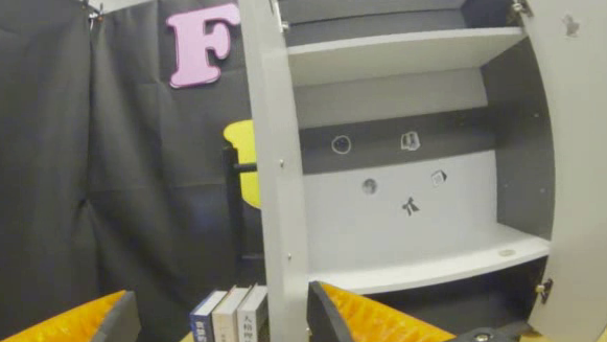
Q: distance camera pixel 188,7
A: Depth: 40.5 centimetres.
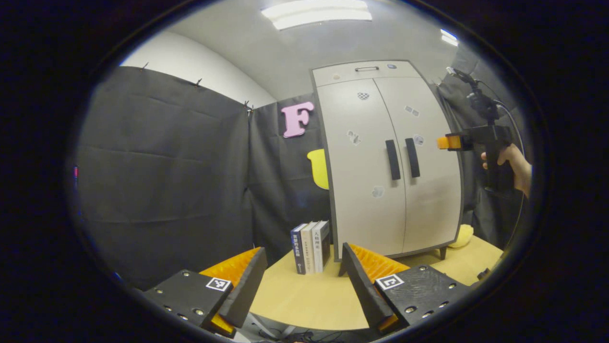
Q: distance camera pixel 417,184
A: Depth: 42.0 centimetres.
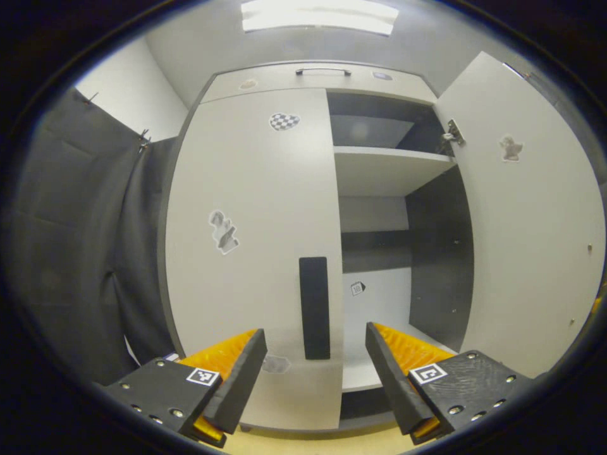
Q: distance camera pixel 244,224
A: Depth: 25.9 centimetres.
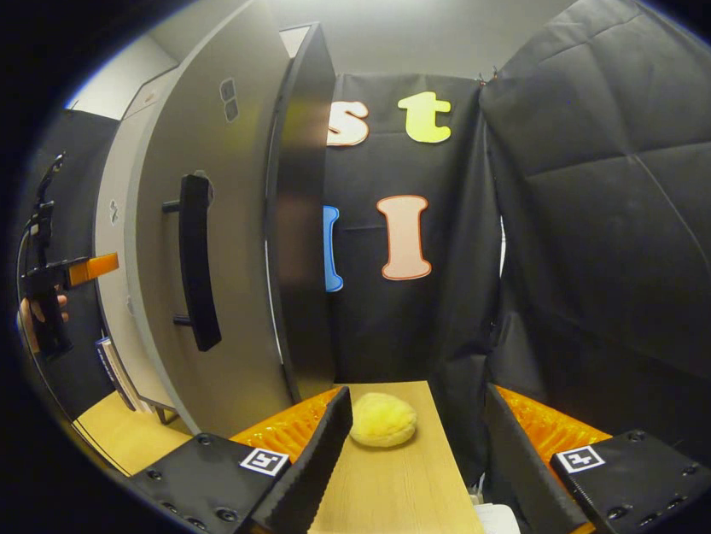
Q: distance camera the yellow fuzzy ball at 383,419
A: Depth: 50.7 centimetres.
